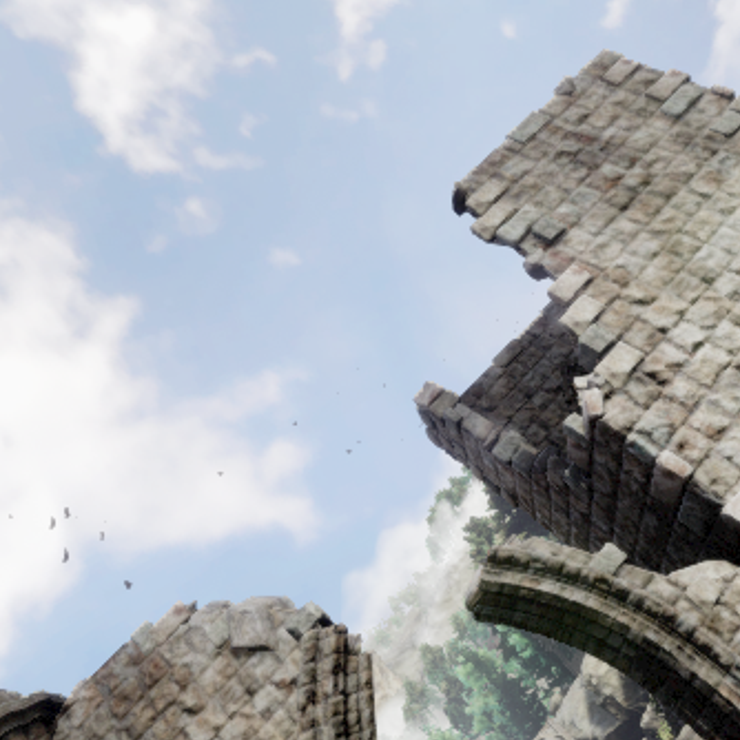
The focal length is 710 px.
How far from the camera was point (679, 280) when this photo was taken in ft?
29.8

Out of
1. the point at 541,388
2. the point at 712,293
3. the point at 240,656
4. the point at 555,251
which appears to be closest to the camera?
the point at 240,656

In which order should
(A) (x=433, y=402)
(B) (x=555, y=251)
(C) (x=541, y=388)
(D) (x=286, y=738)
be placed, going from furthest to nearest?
(C) (x=541, y=388)
(A) (x=433, y=402)
(B) (x=555, y=251)
(D) (x=286, y=738)

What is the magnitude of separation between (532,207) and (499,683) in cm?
6261

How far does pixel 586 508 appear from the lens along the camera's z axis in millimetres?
11097

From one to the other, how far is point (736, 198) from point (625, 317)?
263cm

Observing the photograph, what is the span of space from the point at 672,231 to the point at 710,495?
12.6 feet

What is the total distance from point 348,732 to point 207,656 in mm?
1774

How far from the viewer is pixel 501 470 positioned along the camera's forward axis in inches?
519

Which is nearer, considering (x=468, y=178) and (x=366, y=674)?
(x=366, y=674)

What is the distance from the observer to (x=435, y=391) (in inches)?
543

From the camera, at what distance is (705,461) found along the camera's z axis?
779 cm

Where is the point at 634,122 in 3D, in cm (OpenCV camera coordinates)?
(427, -398, 1073)

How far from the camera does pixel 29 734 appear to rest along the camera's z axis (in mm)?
8253

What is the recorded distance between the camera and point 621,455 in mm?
8590

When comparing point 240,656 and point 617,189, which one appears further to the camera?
point 617,189

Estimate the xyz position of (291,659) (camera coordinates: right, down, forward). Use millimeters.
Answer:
(-786, 3037, 7933)

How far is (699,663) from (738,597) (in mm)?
843

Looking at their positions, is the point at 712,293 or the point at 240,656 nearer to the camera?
the point at 240,656

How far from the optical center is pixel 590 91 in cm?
1134

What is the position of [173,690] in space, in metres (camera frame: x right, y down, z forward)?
(-2.04, 3.37, 8.09)

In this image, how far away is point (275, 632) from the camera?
8114 mm

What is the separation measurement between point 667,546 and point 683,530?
887mm
